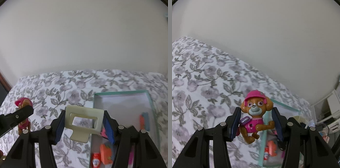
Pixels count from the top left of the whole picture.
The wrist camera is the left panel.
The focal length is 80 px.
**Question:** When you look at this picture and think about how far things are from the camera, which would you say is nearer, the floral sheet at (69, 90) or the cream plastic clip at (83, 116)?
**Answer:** The cream plastic clip

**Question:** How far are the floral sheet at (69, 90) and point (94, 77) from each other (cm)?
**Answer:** 14.4 cm

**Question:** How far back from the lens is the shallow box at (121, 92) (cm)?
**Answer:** 28.4 cm

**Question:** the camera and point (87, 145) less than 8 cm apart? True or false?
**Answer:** False

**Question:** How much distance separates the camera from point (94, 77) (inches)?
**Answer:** 16.2 in

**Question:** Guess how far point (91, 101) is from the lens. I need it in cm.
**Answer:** 31.3 cm

